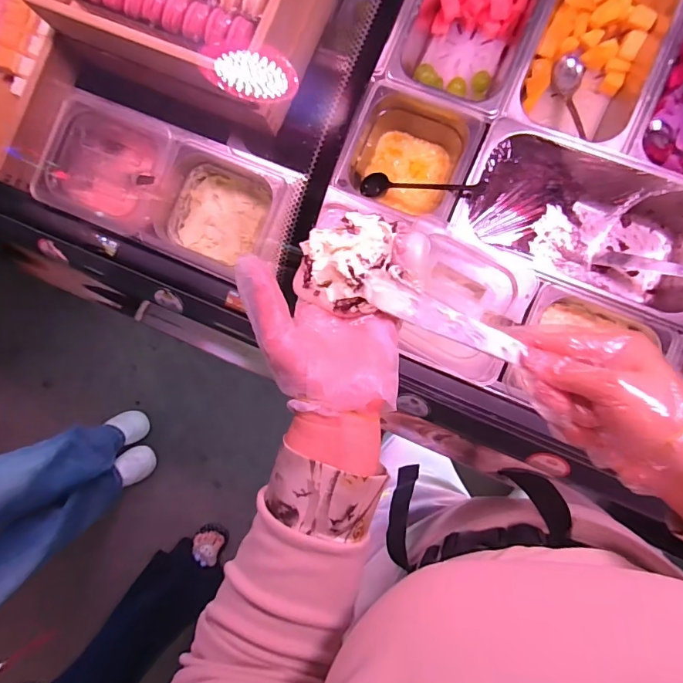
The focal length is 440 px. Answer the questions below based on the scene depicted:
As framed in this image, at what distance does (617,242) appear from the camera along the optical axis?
24.79 inches

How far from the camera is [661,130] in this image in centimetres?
59.5

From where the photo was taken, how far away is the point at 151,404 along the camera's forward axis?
4.851ft

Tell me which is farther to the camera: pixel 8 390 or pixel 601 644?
pixel 8 390

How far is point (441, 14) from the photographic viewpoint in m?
0.626

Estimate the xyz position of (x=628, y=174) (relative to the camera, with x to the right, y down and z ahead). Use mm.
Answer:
(355, -208, 528)

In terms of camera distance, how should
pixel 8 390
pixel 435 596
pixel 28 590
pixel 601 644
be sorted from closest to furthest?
pixel 601 644
pixel 435 596
pixel 8 390
pixel 28 590

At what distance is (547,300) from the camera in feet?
1.808

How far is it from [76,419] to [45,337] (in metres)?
0.287

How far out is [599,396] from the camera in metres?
0.278

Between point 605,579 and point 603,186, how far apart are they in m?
0.472

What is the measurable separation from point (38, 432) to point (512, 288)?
1506 mm

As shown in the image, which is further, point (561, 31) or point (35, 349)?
point (35, 349)

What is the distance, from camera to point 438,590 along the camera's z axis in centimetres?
27.6

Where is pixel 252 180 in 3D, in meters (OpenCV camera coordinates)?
(-0.127, -0.231, 0.612)

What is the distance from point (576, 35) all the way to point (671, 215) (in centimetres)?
29.0

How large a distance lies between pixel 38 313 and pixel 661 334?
164.8cm

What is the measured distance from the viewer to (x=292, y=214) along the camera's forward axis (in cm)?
45.8

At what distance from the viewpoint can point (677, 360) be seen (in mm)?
539

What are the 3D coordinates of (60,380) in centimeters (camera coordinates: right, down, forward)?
(-92.2, 12.5, 144.0)

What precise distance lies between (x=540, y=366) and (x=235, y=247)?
486 mm

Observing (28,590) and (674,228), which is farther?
(28,590)

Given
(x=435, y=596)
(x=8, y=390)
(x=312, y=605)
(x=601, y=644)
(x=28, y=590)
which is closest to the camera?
(x=601, y=644)
